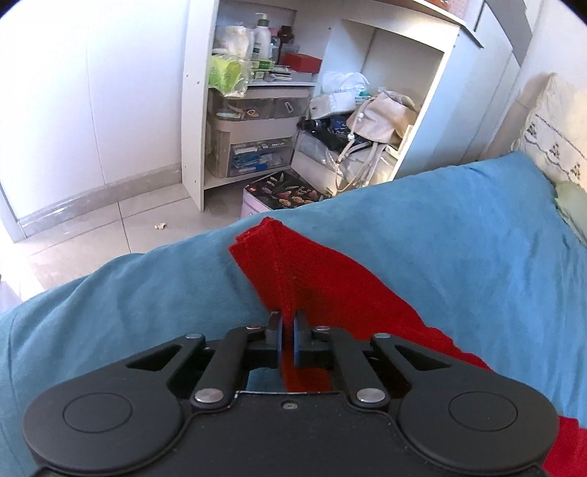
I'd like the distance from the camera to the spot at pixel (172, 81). 0.673 m.
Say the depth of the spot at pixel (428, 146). 0.608 m.
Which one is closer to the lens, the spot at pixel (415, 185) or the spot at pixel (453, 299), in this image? The spot at pixel (453, 299).
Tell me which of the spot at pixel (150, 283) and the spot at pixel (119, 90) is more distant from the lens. The spot at pixel (119, 90).
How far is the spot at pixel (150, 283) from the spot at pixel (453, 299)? 0.249 m.
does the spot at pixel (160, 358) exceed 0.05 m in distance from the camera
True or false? True.
